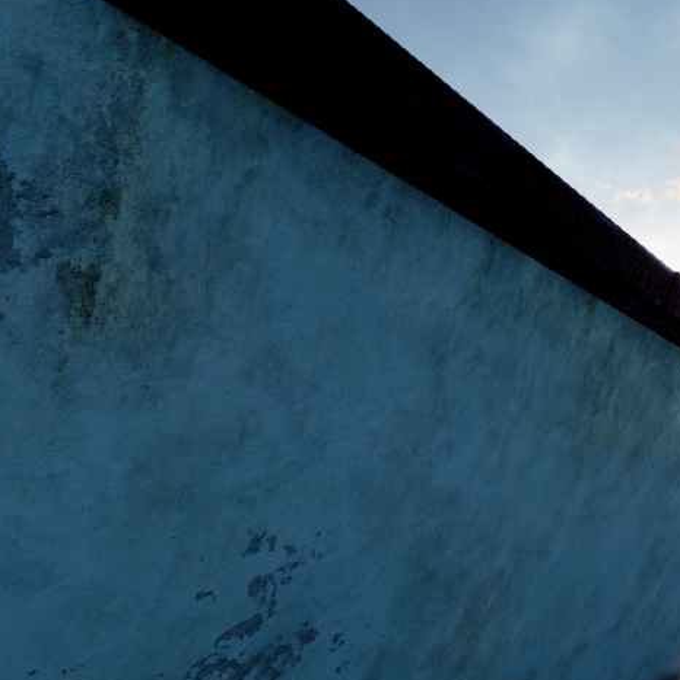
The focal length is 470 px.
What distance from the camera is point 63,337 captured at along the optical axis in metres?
1.12

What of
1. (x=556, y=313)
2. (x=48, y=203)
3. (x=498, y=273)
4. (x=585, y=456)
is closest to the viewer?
(x=48, y=203)

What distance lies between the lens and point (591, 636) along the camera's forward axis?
10.5 ft

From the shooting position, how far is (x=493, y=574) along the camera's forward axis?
7.67 ft

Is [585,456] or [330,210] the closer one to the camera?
[330,210]

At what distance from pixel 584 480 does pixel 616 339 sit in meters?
0.82

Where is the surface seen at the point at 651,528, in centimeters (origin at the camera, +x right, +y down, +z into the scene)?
(225, 137, 325)

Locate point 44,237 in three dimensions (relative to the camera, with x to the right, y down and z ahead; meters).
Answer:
(-0.66, -0.22, 1.07)

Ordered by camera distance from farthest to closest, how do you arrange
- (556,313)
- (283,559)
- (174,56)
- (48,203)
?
(556,313), (283,559), (174,56), (48,203)

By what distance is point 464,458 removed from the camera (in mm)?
1996

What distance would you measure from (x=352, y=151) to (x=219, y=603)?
1509 mm

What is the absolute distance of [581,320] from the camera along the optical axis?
2194 mm

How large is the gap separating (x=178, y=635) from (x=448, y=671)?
1.64 m

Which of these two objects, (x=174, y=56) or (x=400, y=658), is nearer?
(x=174, y=56)

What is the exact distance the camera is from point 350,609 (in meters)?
1.85

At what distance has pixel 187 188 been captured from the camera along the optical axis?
1203mm

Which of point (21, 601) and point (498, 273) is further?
point (498, 273)

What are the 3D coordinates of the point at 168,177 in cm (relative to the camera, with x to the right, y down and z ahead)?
(-42, -39, 118)

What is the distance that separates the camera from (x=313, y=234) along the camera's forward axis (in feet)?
4.60

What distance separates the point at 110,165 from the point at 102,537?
0.97 m

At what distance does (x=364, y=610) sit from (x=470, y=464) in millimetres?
779

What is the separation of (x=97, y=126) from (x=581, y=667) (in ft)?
14.2

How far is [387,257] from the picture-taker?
156cm
